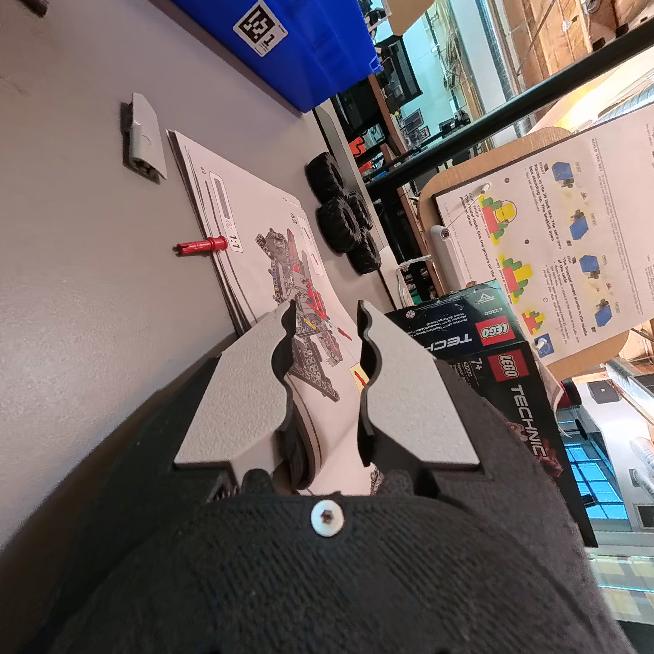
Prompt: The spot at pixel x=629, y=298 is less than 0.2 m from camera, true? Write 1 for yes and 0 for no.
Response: 0

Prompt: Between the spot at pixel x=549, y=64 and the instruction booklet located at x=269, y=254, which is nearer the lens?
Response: instruction booklet located at x=269, y=254

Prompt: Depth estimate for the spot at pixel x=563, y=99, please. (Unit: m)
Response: 3.565

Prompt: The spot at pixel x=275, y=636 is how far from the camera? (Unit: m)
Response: 0.038

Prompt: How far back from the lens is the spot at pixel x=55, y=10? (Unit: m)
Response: 0.111

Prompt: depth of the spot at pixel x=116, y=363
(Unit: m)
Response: 0.090

